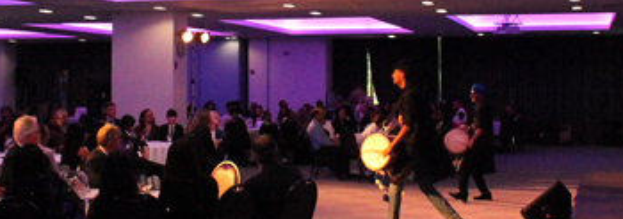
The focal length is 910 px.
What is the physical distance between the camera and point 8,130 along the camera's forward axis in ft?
35.8

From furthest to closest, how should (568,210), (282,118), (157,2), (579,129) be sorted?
(579,129)
(282,118)
(157,2)
(568,210)

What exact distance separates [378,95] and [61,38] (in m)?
8.06

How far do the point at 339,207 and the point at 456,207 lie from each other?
1.31 meters

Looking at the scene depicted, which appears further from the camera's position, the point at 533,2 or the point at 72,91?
the point at 72,91

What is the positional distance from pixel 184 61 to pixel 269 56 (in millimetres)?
7841

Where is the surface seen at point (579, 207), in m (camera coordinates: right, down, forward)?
(2.40, 0.88, 8.33)

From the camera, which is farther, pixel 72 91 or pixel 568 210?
pixel 72 91

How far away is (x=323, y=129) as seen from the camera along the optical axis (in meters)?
13.6

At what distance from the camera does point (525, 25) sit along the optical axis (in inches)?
797

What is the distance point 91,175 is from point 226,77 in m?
16.4

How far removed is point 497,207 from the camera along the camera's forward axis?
33.8 ft

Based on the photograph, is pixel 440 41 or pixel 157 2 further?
pixel 440 41

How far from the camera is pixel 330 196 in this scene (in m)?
11.3

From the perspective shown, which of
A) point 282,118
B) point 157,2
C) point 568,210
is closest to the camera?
point 568,210

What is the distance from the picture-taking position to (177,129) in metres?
11.9

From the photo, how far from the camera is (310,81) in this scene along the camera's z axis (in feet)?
73.8

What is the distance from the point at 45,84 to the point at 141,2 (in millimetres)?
13042

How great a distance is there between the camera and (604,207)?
8406 millimetres

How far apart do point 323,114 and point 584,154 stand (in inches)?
306

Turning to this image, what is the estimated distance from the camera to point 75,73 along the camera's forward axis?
81.4 ft

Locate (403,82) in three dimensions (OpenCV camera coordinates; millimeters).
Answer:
(786, -230, 7902)

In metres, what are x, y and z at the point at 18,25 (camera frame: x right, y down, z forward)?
(-5.95, -1.70, 18.29)
